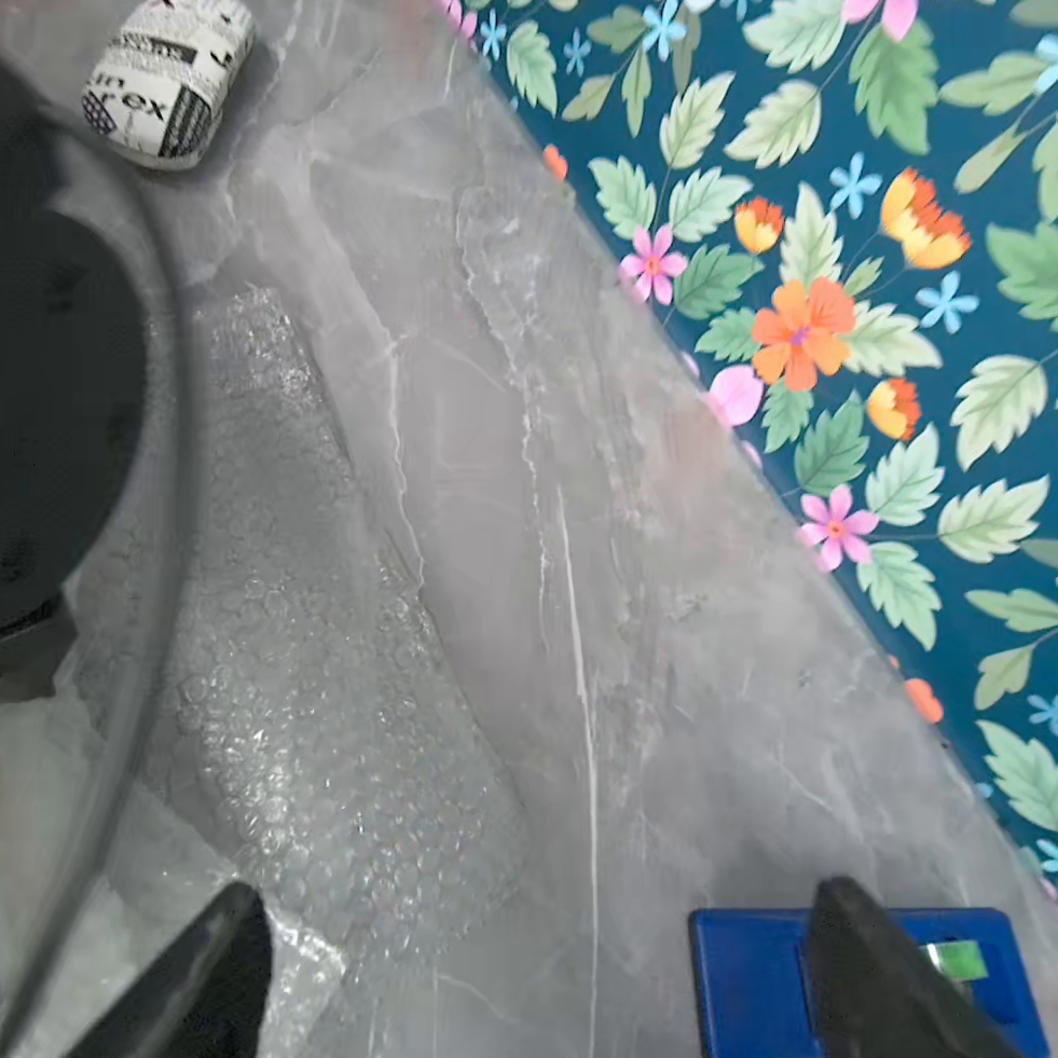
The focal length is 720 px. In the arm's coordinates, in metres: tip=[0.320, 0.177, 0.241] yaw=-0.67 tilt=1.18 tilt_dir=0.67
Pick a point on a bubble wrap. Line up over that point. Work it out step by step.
Bubble wrap: pixel (327, 681)
Where the gripper would land: (206, 1030)
Error right in the picture ≈ 0.021 m
Error up in the picture ≈ 0.125 m
Picture right, in the arm's axes = (cos(yaw), sin(yaw)) = (cos(-0.67), sin(-0.67)) = (0.784, -0.621)
Picture up, in the arm's axes = (-sin(yaw), cos(yaw)) = (0.621, 0.784)
Move = error right × picture right + error up × picture up = 0.021 × (0.784, -0.621) + 0.125 × (0.621, 0.784) = (0.094, 0.085) m
Goal = tip + move = (0.320, 0.177) + (0.094, 0.085) = (0.414, 0.262) m
Distance to move = √(0.094² + 0.085²) = 0.127 m
Lined up before moving (within 0.02 m)? 0.127 ≥ 0.02, so no
